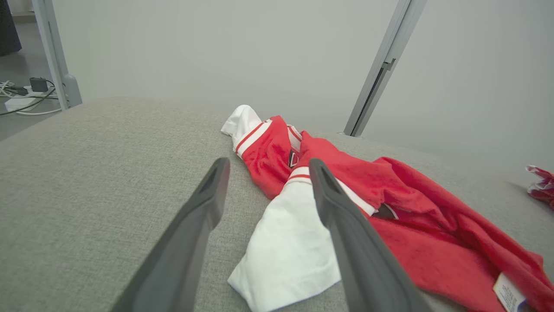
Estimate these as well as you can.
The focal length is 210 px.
How far from the camera would you say the spot at pixel (309, 29) is?
23.1 inches
Please tell me whether the spot at pixel (451, 226) or the spot at pixel (68, 227) is farther from the camera.
the spot at pixel (451, 226)
whether the spot at pixel (276, 109) is farther from the viewer than the spot at pixel (483, 277)
yes
I wonder if the spot at pixel (75, 92) is further away from the camera than the spot at pixel (143, 224).
yes
